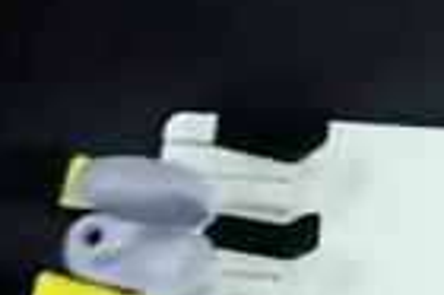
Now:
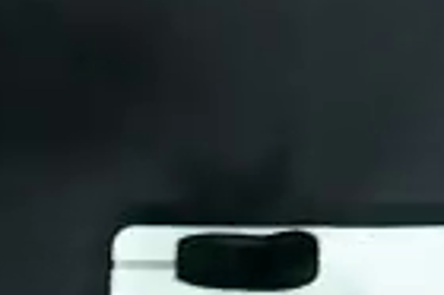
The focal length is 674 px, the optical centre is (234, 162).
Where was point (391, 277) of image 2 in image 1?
[389, 161]
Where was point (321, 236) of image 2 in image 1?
[333, 123]
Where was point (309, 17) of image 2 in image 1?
out of view
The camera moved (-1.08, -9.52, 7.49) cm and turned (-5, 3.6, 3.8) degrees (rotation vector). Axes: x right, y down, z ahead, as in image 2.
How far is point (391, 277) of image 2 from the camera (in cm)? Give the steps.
Same point in image 1: (389, 161)
Lens distortion: too large to triangulate
Depth by eye ≈ 32.1 cm
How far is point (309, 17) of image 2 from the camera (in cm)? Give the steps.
Same point in image 1: out of view, so can't triangulate
Depth by eye ≈ 37.1 cm
